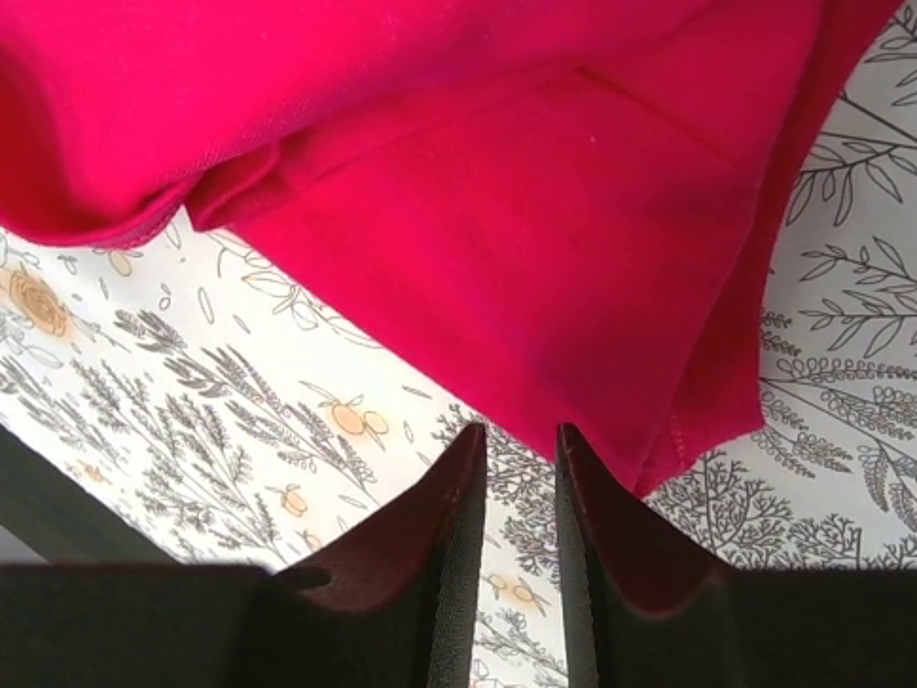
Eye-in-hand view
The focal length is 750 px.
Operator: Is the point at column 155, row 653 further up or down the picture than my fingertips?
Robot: down
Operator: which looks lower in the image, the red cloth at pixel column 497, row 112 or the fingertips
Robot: the fingertips
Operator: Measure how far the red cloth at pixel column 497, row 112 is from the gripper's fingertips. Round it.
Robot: 6 centimetres
